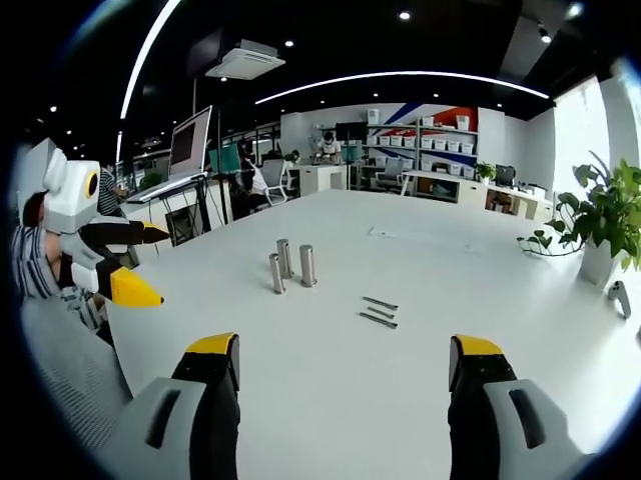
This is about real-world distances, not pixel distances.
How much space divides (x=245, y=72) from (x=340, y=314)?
13.365 ft

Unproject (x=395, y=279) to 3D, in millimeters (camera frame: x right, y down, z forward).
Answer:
(103, 58, 343)

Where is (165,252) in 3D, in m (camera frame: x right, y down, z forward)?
(-0.454, 0.021, 0.440)

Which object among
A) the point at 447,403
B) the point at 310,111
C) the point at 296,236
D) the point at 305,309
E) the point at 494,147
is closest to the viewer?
the point at 447,403

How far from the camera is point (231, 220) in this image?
209.1cm

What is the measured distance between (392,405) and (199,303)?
0.978ft

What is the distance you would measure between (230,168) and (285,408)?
1.896 m

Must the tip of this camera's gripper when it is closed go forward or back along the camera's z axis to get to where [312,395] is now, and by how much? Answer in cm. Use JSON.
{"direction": "forward", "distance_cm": 3.5}

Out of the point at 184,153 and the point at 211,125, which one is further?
the point at 211,125

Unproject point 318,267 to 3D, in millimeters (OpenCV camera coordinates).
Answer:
(-26, 42, 385)

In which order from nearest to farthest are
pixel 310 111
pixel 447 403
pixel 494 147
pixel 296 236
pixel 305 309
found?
pixel 447 403 → pixel 305 309 → pixel 296 236 → pixel 494 147 → pixel 310 111

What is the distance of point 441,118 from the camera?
13.457ft

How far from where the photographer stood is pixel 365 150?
5.075m

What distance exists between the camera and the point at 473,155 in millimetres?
3754

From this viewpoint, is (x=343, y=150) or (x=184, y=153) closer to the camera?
(x=184, y=153)

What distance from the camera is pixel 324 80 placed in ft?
11.474

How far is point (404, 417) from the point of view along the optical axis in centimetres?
13.2

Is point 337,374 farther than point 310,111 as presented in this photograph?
No

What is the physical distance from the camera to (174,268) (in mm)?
368

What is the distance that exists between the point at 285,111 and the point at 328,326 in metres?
6.651

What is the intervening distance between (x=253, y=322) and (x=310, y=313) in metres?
0.078

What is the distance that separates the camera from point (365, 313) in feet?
0.887

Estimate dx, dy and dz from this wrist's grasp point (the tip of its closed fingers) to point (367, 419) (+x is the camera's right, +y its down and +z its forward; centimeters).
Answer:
(2.5, 9.0, 1.0)

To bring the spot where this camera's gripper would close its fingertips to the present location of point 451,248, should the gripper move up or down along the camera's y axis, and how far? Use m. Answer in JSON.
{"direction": "up", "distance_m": 0.053}

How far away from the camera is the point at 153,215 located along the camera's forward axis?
1.384 metres

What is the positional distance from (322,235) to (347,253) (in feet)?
0.389

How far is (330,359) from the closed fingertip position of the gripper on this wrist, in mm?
98
